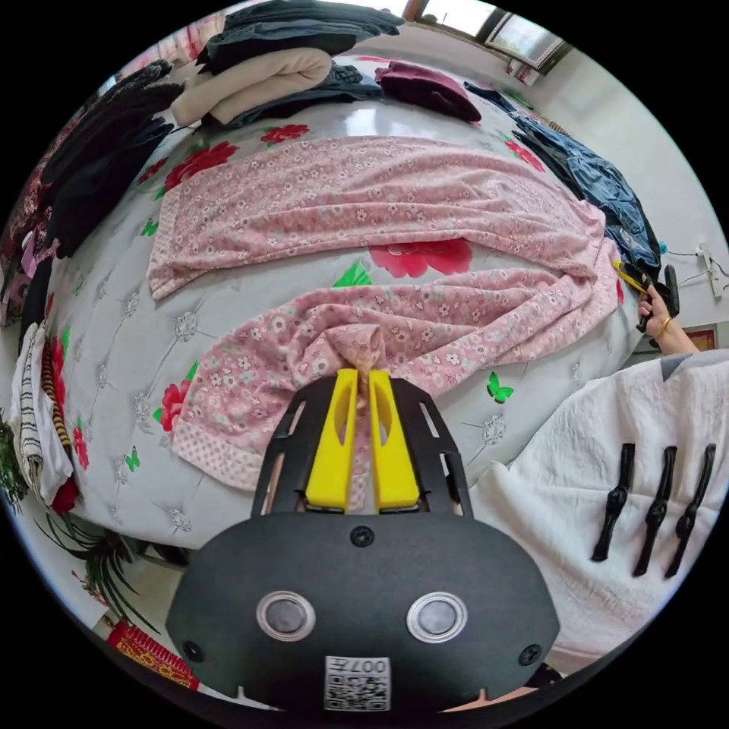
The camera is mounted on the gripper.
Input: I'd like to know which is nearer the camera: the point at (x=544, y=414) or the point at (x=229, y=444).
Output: The point at (x=229, y=444).
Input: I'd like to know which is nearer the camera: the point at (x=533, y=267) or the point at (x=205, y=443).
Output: The point at (x=205, y=443).
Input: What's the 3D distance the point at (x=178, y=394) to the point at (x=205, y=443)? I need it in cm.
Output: 6.5 centimetres.
